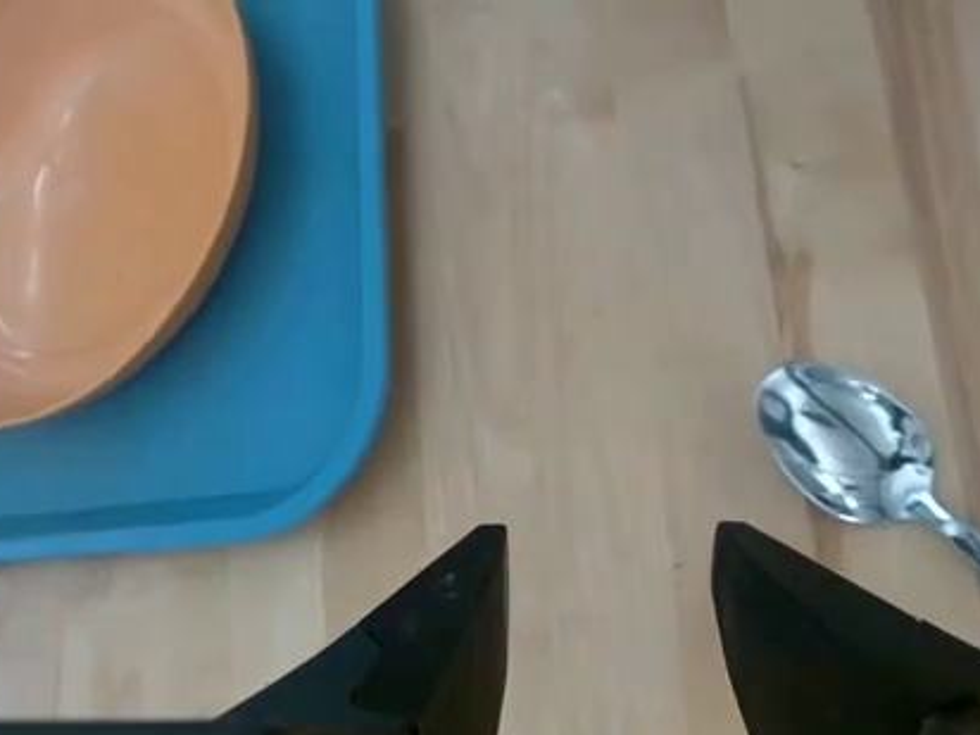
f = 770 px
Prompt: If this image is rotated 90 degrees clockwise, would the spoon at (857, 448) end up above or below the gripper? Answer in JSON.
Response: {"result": "below"}

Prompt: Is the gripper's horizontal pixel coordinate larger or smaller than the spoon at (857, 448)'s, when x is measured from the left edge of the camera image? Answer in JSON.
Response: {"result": "smaller"}

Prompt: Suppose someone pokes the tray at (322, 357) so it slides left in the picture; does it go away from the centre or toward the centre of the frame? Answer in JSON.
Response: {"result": "away from the centre"}

